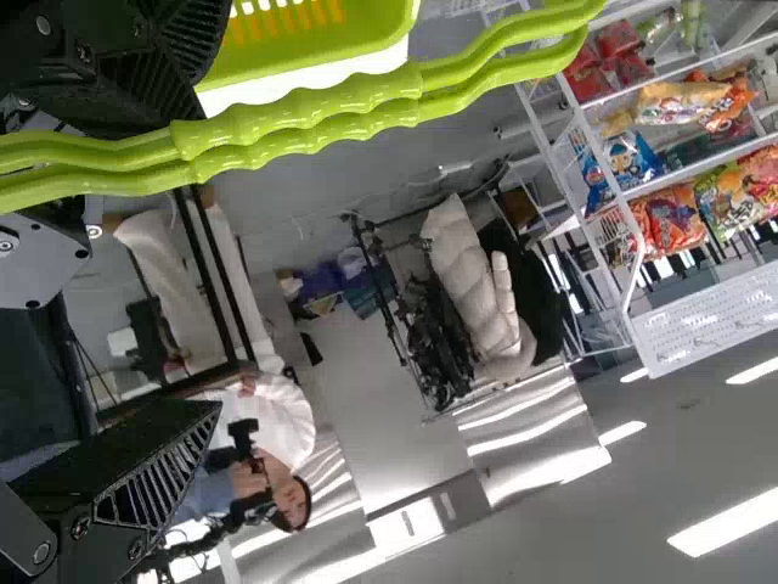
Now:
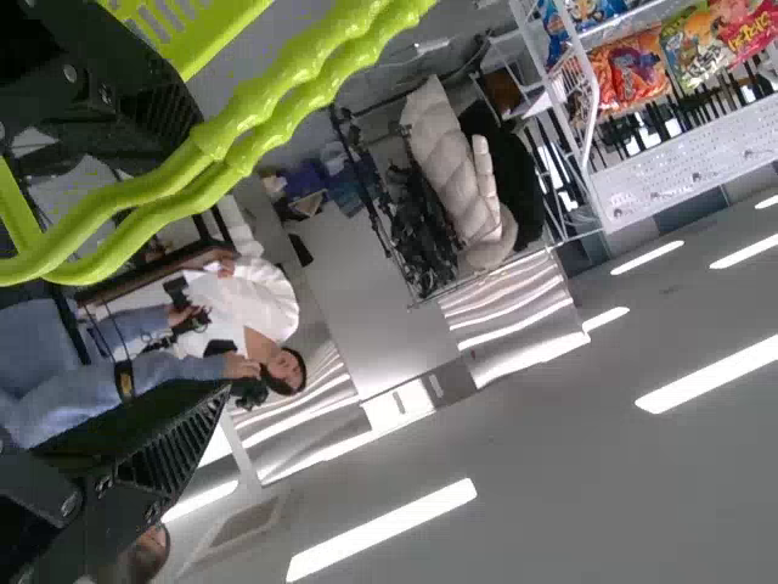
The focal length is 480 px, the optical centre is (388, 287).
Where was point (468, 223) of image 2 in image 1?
[486, 335]
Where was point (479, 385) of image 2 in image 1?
[493, 502]
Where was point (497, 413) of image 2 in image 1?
[513, 538]
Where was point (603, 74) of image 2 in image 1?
[642, 224]
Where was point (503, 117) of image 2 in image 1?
[520, 233]
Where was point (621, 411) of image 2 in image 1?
[654, 549]
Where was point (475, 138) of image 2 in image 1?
[495, 254]
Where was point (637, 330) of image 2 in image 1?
[658, 449]
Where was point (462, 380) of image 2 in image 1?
[475, 497]
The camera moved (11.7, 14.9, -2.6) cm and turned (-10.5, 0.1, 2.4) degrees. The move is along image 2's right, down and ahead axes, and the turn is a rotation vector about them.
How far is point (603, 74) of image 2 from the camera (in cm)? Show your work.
Match in image 1: (642, 224)
Lens distortion: small
Corrected for the turn = (642, 224) rotated by (10.5, -0.1, -2.4) degrees = (647, 120)
Disparity in y = 120 - 74 = 46 px
Pixels from centre = 120 - 287 = -167 px
Depth = (focal length * move down - pixels from centre * move ahead) / disparity = (480 * 14.9 - (-167) * (-2.6)) / 46 = (7152 - 434.2) / 46 = 6717.8 / 46 = 146.0 cm
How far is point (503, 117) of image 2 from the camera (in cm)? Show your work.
Match in image 1: (520, 233)
Lens distortion: small
Corrected for the turn = (520, 233) rotated by (10.5, -0.1, -2.4) degrees = (520, 135)
Disparity in y = 135 - 117 = 18 px
Pixels from centre = 135 - 287 = -152 px
Depth = (focal length * move down - pixels from centre * move ahead) / disparity = (480 * 14.9 - (-152) * (-2.6)) / 18 = (7152 - 395.2) / 18 = 6756.8 / 18 = 375.4 cm
